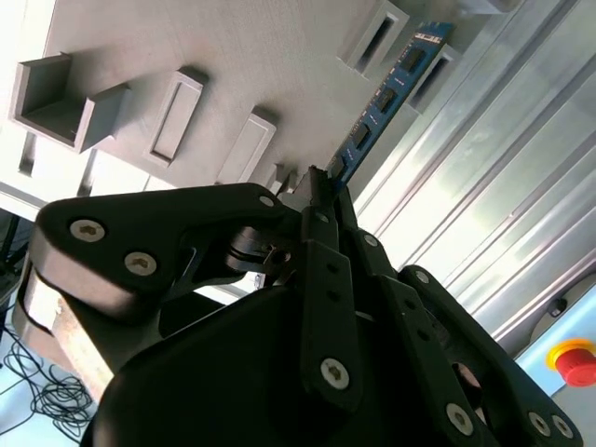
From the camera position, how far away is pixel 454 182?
25.4 centimetres

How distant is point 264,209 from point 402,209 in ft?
0.56

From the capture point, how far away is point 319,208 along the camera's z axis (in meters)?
0.14

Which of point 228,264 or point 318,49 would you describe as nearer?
point 228,264

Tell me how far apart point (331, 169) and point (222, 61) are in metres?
0.10

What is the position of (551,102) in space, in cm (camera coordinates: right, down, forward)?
(15.9, -7.3, 22.7)

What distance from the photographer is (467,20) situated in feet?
0.65

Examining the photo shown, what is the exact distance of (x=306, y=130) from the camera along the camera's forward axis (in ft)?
0.76

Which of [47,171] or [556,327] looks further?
[556,327]

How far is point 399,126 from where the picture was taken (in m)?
0.23

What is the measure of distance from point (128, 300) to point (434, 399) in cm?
6.1

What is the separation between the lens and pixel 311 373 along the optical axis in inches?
2.51

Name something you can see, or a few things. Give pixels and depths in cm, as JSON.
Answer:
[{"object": "slotted grey holder", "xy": [372, 38], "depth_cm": 18.6}]

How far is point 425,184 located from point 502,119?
0.06 metres

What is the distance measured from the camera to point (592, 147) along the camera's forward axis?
241 mm

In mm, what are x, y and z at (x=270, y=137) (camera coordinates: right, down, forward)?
(-16, -50, 221)

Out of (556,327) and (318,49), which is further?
(556,327)

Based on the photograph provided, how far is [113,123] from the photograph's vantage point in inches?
8.80
